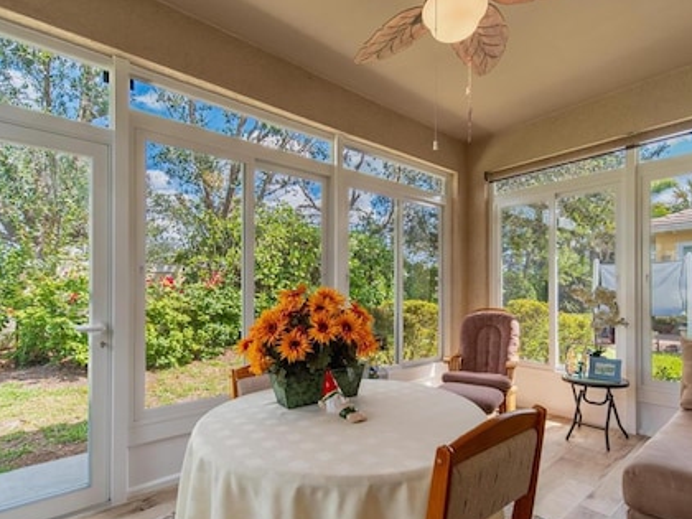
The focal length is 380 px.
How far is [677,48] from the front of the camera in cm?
260

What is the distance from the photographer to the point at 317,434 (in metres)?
1.18

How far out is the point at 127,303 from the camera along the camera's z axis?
2269 mm

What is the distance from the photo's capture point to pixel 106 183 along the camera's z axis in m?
2.30

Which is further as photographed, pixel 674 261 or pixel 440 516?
pixel 674 261

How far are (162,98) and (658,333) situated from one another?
4.02 m

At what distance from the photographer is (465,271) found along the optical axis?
4288mm

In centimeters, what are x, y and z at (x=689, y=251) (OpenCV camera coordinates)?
(268, -5, 285)

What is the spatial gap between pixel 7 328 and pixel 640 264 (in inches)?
168

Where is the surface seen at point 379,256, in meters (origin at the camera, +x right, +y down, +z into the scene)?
(0.34, -0.01, 3.64)

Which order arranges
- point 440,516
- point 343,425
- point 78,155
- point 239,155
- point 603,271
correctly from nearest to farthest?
point 440,516, point 343,425, point 78,155, point 239,155, point 603,271

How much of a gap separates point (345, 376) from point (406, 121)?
9.74 feet

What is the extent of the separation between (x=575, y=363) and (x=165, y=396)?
10.8 feet

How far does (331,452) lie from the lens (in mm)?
1042

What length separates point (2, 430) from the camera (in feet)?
6.53

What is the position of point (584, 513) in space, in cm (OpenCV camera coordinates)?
(132, 141, 196)

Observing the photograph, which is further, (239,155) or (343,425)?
(239,155)

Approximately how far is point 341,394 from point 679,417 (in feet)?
6.57

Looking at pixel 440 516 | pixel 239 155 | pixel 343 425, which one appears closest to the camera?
pixel 440 516

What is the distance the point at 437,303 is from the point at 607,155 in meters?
2.05

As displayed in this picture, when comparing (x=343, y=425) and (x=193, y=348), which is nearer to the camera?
(x=343, y=425)

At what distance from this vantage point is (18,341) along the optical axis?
2044mm

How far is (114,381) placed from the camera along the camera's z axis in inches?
86.5
